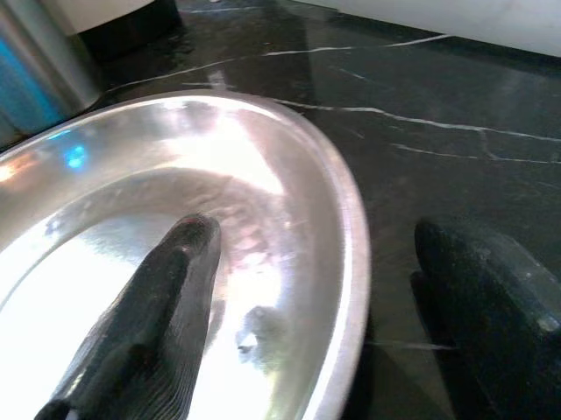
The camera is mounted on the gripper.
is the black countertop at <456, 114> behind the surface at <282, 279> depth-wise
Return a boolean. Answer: True
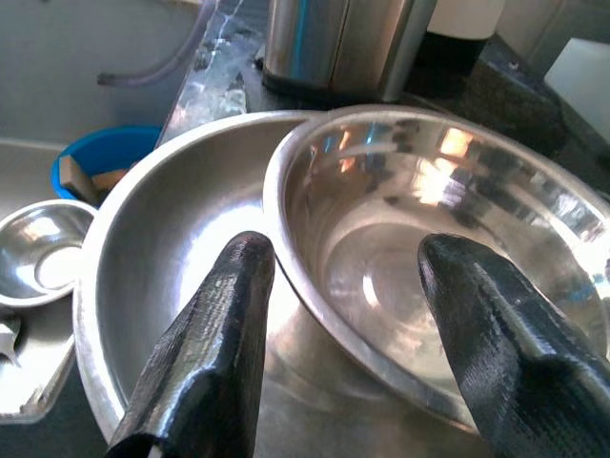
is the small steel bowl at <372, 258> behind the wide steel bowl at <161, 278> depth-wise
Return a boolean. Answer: True
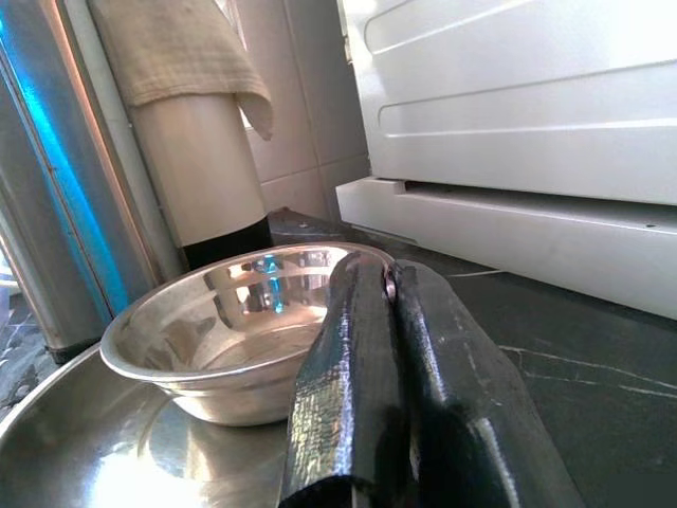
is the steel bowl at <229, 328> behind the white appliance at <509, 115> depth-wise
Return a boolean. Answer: False
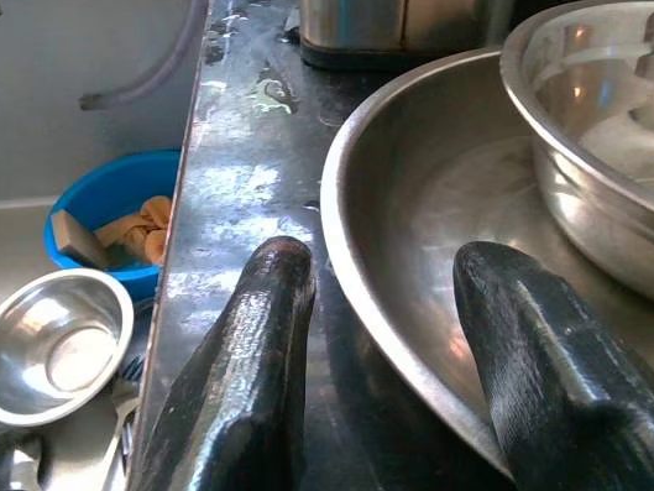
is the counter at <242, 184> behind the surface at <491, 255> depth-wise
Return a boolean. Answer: True
